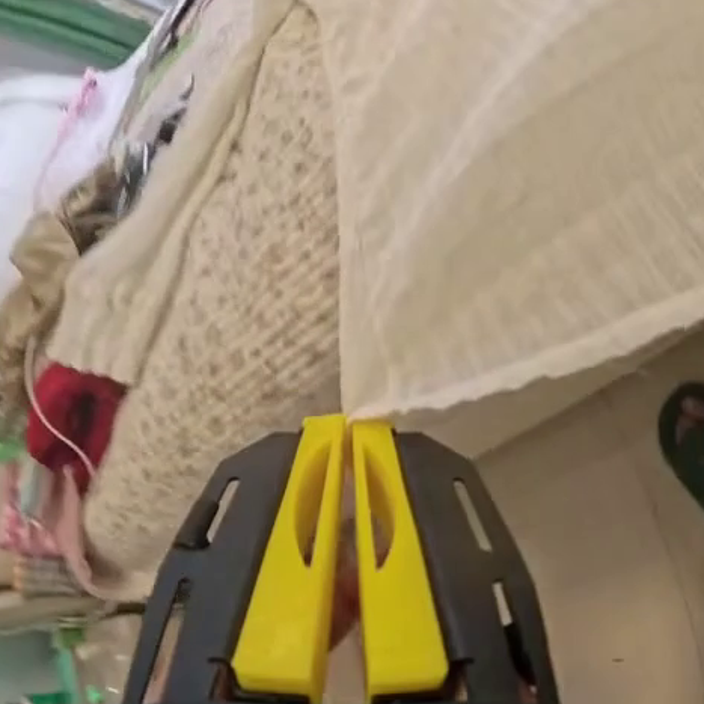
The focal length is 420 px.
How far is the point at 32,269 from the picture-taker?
17.13 inches

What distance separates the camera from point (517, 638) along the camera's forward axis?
2.31 inches

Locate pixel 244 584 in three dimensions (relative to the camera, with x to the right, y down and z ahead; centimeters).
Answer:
(-2.0, 4.1, 6.8)

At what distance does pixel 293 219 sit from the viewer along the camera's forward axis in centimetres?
23.8

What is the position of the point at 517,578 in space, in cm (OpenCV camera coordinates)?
(3.2, 4.2, 6.9)

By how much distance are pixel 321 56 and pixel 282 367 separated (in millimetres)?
212

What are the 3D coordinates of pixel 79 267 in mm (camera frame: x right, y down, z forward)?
(-273, -93, 379)

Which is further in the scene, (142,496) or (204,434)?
(142,496)

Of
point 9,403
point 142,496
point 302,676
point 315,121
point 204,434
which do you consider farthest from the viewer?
point 9,403

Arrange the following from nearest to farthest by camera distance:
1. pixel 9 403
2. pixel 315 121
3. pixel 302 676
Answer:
pixel 302 676 → pixel 315 121 → pixel 9 403

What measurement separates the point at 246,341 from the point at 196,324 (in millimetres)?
47

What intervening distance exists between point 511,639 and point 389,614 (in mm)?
22

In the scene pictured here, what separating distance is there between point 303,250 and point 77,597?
0.628 m

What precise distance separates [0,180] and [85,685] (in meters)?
1.178

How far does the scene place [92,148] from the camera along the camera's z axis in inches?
39.00

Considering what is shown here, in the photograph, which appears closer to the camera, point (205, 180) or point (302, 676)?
point (302, 676)

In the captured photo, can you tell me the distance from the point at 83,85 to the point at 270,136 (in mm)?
1593

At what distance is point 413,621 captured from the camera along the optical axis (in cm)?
6.2

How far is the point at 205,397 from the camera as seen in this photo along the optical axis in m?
0.288

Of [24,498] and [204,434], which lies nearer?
[204,434]

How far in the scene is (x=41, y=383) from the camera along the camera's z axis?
38.9 centimetres

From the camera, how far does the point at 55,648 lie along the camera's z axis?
0.503m

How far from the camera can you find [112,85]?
4.055 feet
